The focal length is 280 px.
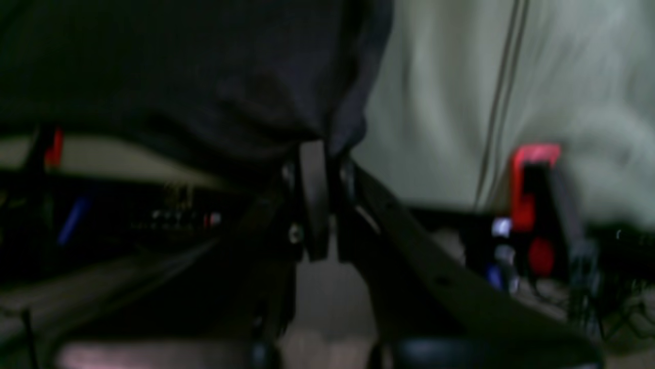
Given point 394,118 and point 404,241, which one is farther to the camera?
point 394,118

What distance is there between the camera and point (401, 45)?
214 millimetres

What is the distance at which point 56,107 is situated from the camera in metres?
0.208

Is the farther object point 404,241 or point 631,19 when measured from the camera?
point 631,19

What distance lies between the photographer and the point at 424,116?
0.704 ft

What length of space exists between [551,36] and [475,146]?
0.317ft

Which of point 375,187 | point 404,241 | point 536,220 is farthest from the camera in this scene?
point 536,220

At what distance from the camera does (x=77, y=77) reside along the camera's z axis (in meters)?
0.208

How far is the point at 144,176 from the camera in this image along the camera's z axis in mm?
212

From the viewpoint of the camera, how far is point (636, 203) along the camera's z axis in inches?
8.12

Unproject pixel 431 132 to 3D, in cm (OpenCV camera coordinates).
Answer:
(7.9, -4.0, 21.5)

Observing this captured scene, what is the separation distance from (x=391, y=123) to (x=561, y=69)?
13.0cm

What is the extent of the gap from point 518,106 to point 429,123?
2.59 inches

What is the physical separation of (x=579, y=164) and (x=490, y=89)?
0.285 feet

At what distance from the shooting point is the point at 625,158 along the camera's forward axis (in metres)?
0.205

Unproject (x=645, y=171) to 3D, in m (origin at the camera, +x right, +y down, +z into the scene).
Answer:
(0.236, -0.010, 0.204)

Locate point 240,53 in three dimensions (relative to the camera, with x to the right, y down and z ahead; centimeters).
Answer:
(-6.2, -9.3, 19.8)

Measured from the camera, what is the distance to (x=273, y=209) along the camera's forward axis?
0.277 feet

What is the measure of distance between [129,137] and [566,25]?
33.5 centimetres

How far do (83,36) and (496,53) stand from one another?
0.309m

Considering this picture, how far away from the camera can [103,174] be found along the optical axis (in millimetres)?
213

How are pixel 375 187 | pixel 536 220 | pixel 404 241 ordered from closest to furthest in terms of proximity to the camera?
1. pixel 404 241
2. pixel 375 187
3. pixel 536 220
